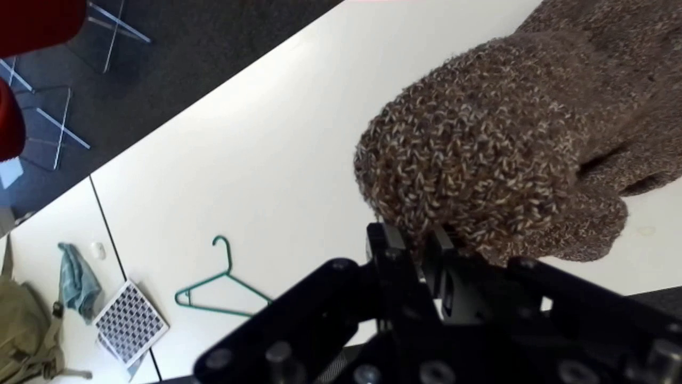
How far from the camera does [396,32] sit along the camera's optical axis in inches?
29.84

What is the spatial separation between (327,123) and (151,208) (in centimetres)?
65.9

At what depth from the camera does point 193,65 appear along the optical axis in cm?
204.6

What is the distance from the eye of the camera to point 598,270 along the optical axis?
65.1 centimetres

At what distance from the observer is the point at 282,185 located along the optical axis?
91.3 centimetres

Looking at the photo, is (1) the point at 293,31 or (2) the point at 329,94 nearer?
(2) the point at 329,94

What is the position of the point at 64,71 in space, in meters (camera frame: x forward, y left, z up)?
(2.543, 1.890, 0.834)

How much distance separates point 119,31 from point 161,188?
1.713m

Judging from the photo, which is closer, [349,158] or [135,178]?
[349,158]

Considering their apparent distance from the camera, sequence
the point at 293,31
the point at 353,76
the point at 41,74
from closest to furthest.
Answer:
the point at 353,76
the point at 293,31
the point at 41,74

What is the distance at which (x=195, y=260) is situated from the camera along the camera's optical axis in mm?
1077

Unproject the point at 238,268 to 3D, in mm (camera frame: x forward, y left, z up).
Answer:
(1007, 268, -213)

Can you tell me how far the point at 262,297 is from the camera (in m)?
0.984

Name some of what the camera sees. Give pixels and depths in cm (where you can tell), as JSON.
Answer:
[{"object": "bluish cloth", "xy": [79, 282], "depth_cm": 127.8}, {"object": "green hanger", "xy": [227, 275]}]

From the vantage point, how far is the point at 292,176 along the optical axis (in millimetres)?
897

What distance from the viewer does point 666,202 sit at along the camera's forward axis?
0.599m

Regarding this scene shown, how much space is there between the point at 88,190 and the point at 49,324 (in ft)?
1.987

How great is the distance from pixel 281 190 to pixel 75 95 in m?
2.407
